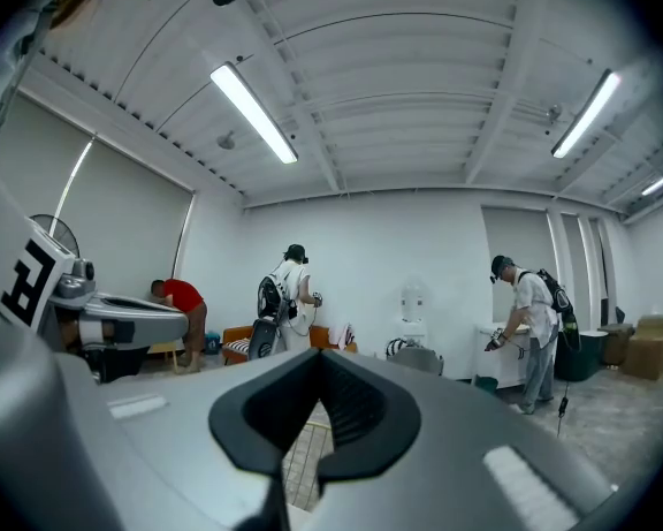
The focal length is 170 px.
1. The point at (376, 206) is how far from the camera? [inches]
approximately 99.9 inches
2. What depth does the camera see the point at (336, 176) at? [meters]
approximately 2.389 meters
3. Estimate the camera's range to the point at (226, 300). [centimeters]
approximately 293.3 centimeters
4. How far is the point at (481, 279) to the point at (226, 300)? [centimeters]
approximately 411.2 centimeters
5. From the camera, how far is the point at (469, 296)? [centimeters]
approximately 193.7 centimeters
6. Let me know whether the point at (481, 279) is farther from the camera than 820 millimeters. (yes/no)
yes
